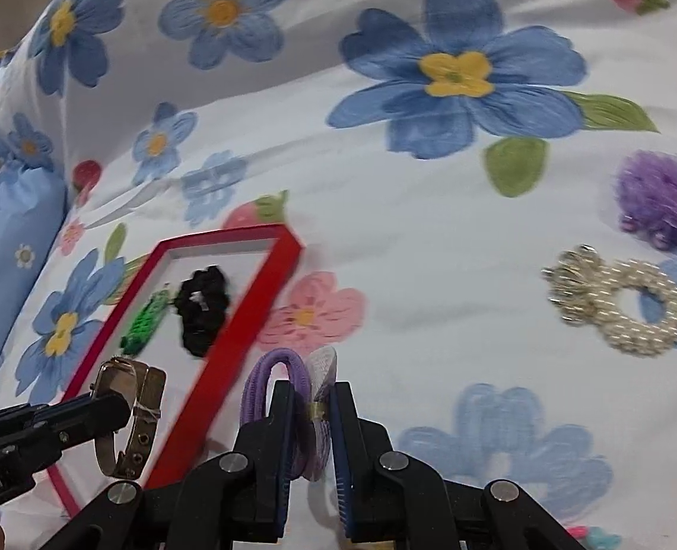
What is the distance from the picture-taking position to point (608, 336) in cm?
15.0

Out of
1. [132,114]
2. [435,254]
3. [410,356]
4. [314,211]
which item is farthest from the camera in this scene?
[132,114]

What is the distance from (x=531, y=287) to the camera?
187mm

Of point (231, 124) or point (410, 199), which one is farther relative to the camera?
point (231, 124)

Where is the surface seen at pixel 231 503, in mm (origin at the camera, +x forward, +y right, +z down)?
(64, -22, 48)

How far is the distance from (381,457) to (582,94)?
362mm

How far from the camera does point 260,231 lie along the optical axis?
0.995 ft

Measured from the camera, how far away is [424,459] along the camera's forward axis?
0.518ft

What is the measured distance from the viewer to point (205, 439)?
214mm

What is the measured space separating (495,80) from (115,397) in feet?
1.362

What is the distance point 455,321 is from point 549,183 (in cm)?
12.7

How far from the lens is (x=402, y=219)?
25.8 centimetres

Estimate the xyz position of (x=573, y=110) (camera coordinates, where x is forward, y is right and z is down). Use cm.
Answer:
(25.4, 21.3, -15.0)

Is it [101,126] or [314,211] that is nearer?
[314,211]

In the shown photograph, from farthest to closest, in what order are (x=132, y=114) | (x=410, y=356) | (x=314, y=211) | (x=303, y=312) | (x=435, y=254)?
1. (x=132, y=114)
2. (x=314, y=211)
3. (x=303, y=312)
4. (x=435, y=254)
5. (x=410, y=356)

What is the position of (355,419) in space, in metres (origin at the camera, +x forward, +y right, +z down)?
(0.097, 0.005, 0.040)

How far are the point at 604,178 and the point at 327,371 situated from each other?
23.5 cm

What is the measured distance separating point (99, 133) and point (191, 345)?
19.81 inches

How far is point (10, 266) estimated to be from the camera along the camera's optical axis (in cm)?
50.2

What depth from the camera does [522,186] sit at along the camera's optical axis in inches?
9.07

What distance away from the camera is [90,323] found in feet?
1.255

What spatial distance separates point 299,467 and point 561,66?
41.0cm

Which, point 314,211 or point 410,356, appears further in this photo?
point 314,211
